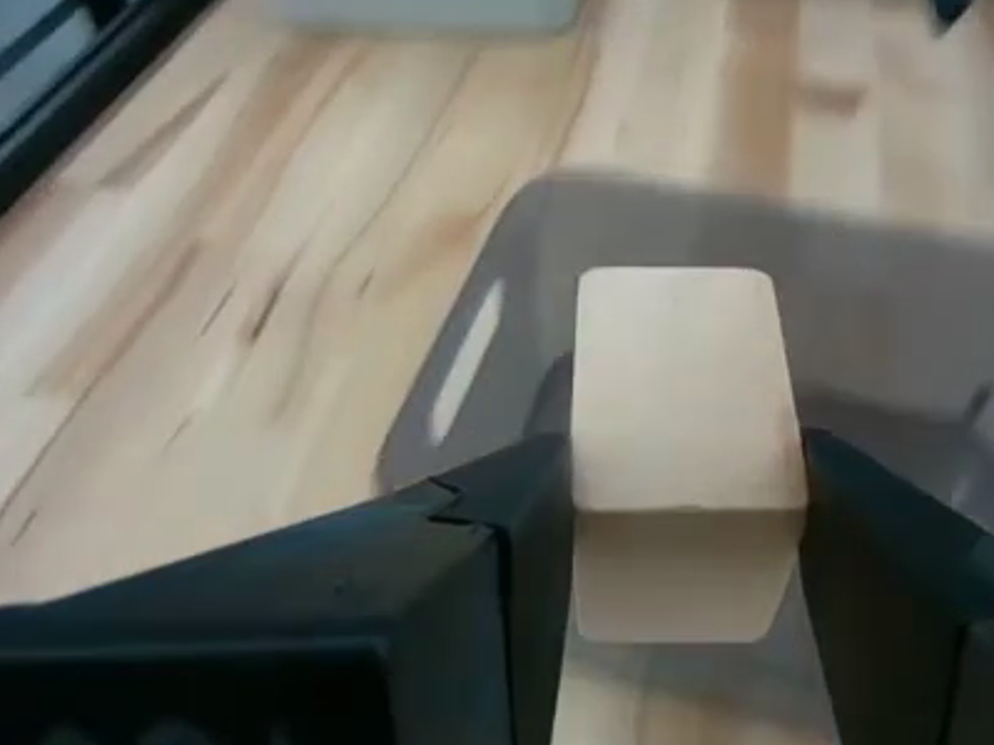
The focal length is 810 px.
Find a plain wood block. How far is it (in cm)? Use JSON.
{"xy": [673, 449], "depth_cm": 10.2}
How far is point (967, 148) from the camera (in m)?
0.410
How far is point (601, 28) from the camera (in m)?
0.479
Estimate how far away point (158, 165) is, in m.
0.397
